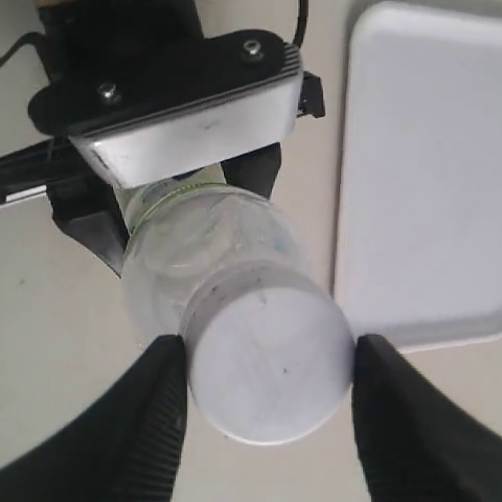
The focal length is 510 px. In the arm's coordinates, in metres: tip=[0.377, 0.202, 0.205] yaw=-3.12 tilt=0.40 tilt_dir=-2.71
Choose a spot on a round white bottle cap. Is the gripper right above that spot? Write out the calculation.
Round white bottle cap: pixel (269, 366)
Going straight down, the gripper lands at: (133, 214)
Error right in the picture ≈ -0.008 m, ignoring height (the point only appears right of the landing spot because of the viewpoint)
Error up in the picture ≈ 0.011 m, ignoring height (the point only appears below the landing spot because of the viewpoint)
Picture right, in the arm's axes = (cos(yaw), sin(yaw)) = (cos(-3.12), sin(-3.12)) = (-1.000, -0.022)
Picture up, in the arm's axes = (-sin(yaw), cos(yaw)) = (0.022, -1.000)
Move = error right × picture right + error up × picture up = -0.008 × (-1.000, -0.022) + 0.011 × (0.022, -1.000) = (0.008, -0.011) m
Target = tip + move = (0.377, 0.202) + (0.008, -0.011) = (0.385, 0.191) m
Distance to move = √(0.008² + (-0.011)²) = 0.014 m
Lined up (within 0.02 m)? 0.014 < 0.02, so yes
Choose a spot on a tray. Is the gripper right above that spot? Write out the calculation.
Tray: pixel (443, 157)
Going straight down, the gripper lands at: (133, 214)
Error right in the picture ≈ 0.246 m
Error up in the picture ≈ 0.035 m
Picture right, in the arm's axes = (cos(yaw), sin(yaw)) = (cos(-3.12), sin(-3.12)) = (-1.000, -0.022)
Picture up, in the arm's axes = (-sin(yaw), cos(yaw)) = (0.022, -1.000)
Move = error right × picture right + error up × picture up = 0.246 × (-1.000, -0.022) + 0.035 × (0.022, -1.000) = (-0.245, -0.040) m
Target = tip + move = (0.377, 0.202) + (-0.245, -0.040) = (0.132, 0.162) m
Distance to move = √((-0.245)² + (-0.040)²) = 0.248 m
Lined up (within 0.02 m)? 0.248 ≥ 0.02, so no
